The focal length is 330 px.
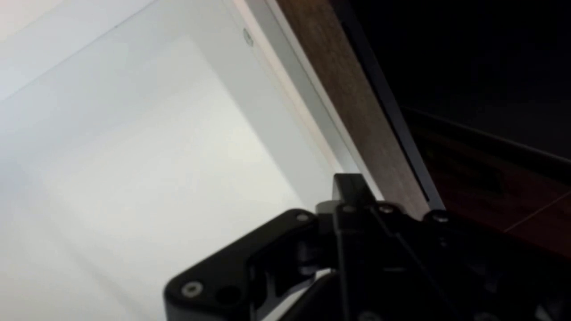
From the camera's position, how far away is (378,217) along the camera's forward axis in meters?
0.12

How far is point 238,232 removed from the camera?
12.54 inches

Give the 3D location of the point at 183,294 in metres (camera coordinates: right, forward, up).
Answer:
(-0.027, 0.083, -0.034)

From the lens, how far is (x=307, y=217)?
0.12 m

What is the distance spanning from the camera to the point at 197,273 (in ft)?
0.30

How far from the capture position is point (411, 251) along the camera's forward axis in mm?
95

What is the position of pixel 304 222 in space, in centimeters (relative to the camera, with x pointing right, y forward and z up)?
(0.6, 11.7, -2.2)

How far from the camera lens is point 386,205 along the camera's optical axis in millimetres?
131

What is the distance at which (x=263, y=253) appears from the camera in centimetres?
10.0

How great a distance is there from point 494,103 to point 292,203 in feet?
1.67

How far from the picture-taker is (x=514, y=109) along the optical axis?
57.6 centimetres

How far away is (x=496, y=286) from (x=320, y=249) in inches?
2.25

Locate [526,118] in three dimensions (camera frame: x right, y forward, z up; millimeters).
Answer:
(398, 546, 73)

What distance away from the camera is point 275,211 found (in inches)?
12.46
